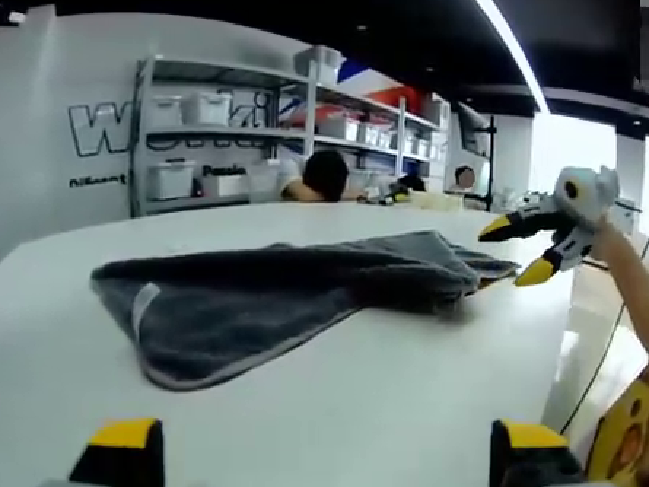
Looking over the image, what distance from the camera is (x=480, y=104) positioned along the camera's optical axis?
5.25m

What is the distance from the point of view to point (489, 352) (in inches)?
9.72

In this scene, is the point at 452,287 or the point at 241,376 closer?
the point at 241,376

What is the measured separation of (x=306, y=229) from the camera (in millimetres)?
819

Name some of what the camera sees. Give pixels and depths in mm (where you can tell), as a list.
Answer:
- worktop stand shelves [261,131]
- towel [276,299]: 335 mm

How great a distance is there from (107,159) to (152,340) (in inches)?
97.56

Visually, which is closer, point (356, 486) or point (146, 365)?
point (356, 486)

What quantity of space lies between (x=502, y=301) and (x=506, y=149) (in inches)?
245.58

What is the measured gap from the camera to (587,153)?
400.0cm

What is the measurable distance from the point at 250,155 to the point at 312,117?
75.3cm

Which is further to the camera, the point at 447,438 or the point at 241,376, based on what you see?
the point at 241,376

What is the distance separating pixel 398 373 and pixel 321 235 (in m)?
0.54

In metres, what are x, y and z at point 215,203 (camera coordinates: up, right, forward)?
(0.331, -0.861, 2.323)

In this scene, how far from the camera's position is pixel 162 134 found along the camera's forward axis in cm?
224.4

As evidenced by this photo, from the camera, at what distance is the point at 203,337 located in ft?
0.77

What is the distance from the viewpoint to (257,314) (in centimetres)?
29.1

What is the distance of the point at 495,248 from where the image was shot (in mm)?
746

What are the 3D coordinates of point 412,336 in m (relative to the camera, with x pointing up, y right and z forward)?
(-0.088, 0.084, 0.280)
